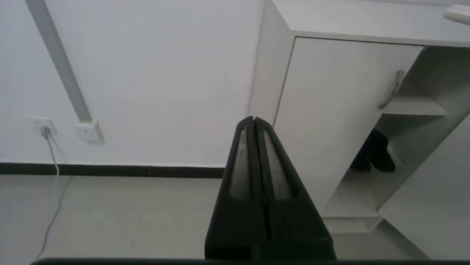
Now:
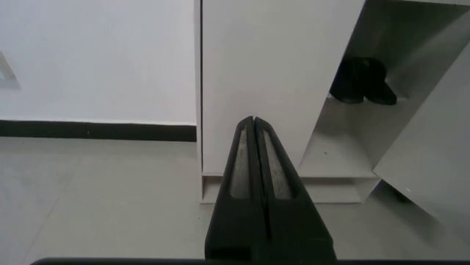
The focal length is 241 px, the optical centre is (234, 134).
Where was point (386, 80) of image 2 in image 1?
[388, 149]
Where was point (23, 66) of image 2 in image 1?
[111, 130]
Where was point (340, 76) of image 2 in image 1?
hidden
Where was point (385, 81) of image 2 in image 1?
[387, 149]
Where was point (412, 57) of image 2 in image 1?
[408, 136]
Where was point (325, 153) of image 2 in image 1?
[341, 196]
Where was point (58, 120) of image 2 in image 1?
[129, 164]
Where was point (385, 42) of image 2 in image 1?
[390, 116]
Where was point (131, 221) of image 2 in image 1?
[196, 248]
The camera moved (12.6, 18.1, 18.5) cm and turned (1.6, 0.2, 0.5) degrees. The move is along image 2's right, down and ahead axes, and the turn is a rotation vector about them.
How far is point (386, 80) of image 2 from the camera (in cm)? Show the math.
Same point in image 1: (388, 149)
Lens distortion: small
With the camera's turn undone = (388, 149) rotated by (-1.6, -0.2, -0.5) degrees = (387, 154)
Disparity in y = 154 - 80 = 74 px
Pixels from centre = 154 - 134 = 20 px
Depth = (focal length * move down - pixels from centre * move ahead) / disparity = (241 * 18.1 - 20 * 18.5) / 74 = (4362.1 - 370) / 74 = 3992.1 / 74 = 53.9 cm
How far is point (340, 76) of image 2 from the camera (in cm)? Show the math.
Same point in image 1: hidden, so can't triangulate
Depth by eye ≈ 51.8 cm
